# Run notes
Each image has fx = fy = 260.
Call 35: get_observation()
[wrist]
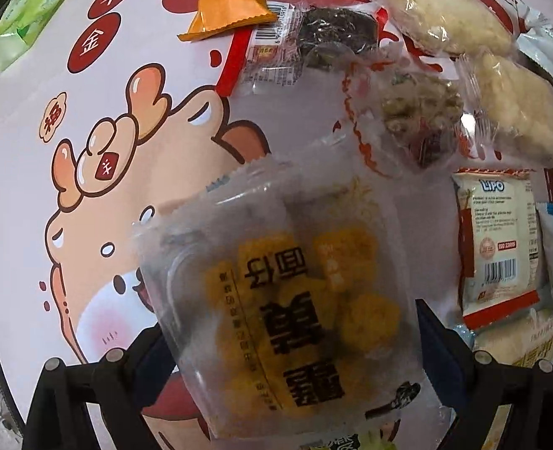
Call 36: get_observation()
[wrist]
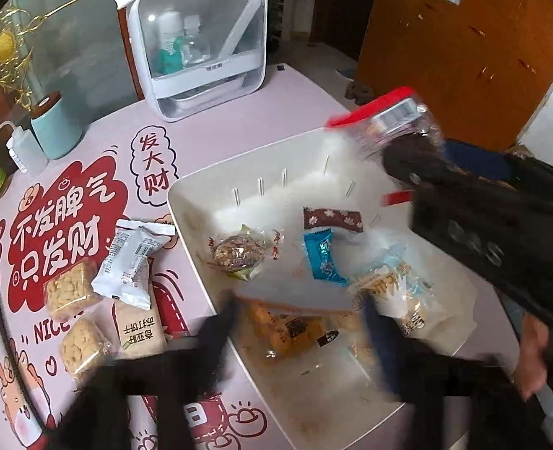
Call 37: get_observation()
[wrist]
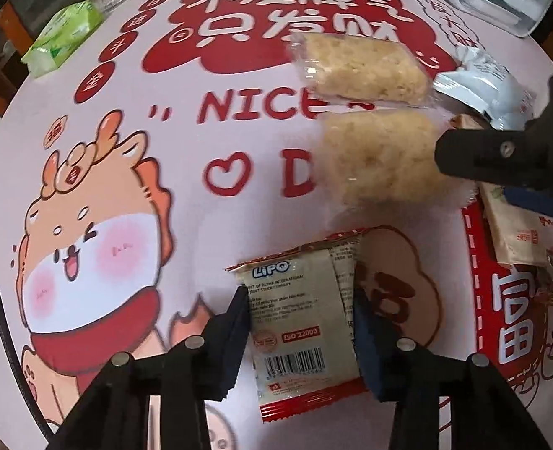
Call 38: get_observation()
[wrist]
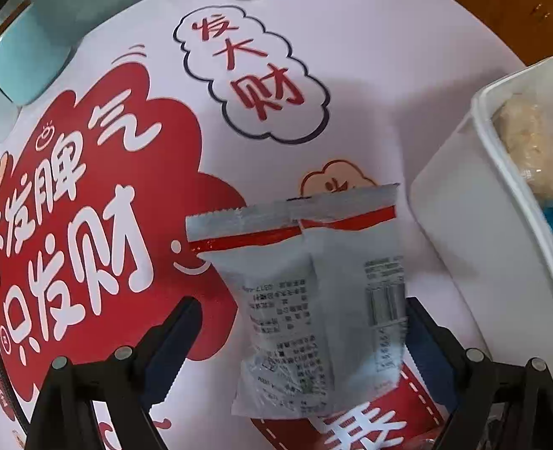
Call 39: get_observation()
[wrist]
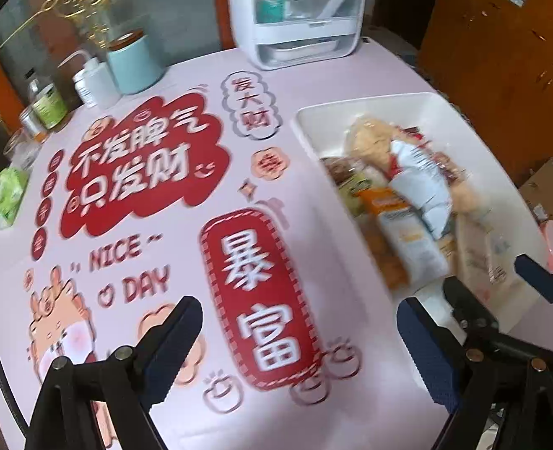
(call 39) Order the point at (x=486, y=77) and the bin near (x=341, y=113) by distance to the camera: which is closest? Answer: bin near (x=341, y=113)
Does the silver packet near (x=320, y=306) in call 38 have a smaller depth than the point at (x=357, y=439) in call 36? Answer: yes
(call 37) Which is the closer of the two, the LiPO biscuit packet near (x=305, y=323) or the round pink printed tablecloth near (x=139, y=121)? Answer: LiPO biscuit packet
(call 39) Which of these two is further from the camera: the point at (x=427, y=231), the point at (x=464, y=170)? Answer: point at (x=464, y=170)
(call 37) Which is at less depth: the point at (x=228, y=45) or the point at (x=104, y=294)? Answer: point at (x=104, y=294)
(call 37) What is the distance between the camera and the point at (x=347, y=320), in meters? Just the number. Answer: 0.109
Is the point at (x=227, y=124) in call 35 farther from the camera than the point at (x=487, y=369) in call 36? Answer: yes
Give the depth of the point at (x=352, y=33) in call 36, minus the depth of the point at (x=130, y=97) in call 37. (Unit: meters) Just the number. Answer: 1.966
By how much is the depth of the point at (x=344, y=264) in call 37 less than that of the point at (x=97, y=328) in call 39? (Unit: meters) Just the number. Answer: 0.142
